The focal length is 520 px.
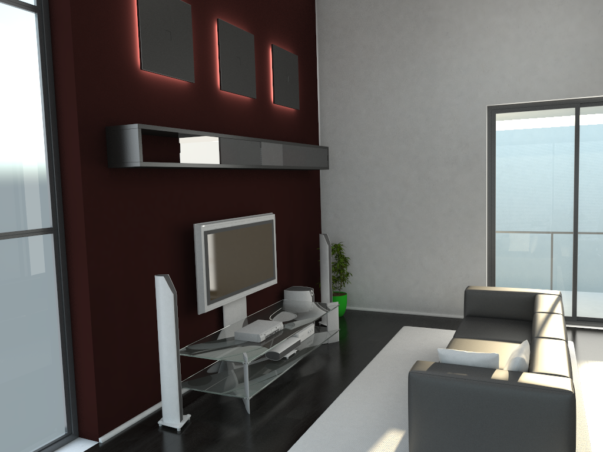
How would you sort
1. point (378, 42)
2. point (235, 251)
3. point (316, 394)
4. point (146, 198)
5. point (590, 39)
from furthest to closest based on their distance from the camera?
point (378, 42) > point (590, 39) > point (235, 251) > point (316, 394) > point (146, 198)

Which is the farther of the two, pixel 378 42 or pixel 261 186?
pixel 378 42

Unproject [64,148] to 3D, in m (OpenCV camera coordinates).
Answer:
(-1.66, -0.55, 3.66)

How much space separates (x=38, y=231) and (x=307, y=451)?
2366 millimetres

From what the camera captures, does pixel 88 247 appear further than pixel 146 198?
No

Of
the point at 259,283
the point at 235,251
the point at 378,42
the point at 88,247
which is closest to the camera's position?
the point at 88,247

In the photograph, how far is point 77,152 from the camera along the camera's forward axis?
142 inches

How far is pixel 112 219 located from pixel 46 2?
1554 mm

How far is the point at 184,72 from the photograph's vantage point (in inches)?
179

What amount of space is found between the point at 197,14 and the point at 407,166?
3375 millimetres

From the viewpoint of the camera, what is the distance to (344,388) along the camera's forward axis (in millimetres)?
4618

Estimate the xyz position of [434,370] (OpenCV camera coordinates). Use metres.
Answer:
(0.81, 0.88, 3.19)

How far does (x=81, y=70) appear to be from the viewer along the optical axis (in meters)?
3.61

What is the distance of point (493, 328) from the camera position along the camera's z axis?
4.96 meters

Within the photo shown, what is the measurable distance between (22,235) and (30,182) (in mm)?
356

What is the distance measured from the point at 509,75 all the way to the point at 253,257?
380 centimetres

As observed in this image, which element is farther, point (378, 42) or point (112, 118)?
point (378, 42)

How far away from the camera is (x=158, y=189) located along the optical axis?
14.2ft

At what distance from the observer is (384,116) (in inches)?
275

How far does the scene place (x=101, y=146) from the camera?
3.78 meters

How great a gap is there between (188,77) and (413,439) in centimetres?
342

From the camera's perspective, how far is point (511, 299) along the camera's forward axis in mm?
5268

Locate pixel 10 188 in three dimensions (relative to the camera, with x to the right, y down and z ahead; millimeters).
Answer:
(-1877, -245, 3372)
